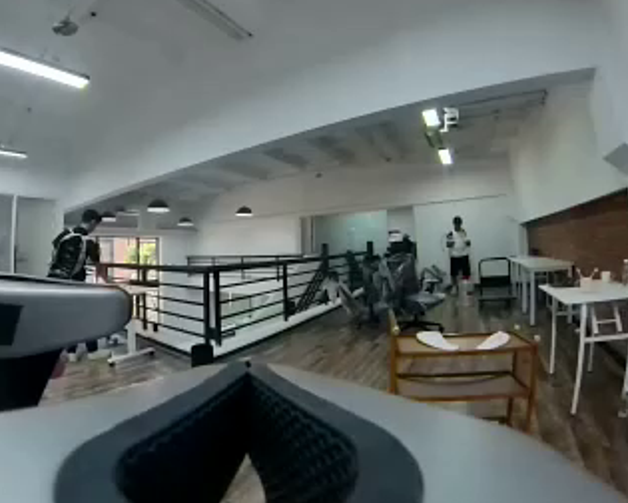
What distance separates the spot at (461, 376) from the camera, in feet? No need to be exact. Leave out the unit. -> 5
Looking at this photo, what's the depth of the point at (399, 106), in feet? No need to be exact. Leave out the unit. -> 7
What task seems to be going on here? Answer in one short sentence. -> No clear task is under way, as the gripper is empty and just facing a large room.
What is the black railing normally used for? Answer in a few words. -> Stopping people from falling over the edge
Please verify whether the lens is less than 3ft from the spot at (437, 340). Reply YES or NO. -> NO.
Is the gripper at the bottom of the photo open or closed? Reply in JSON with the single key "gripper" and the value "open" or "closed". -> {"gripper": "open"}
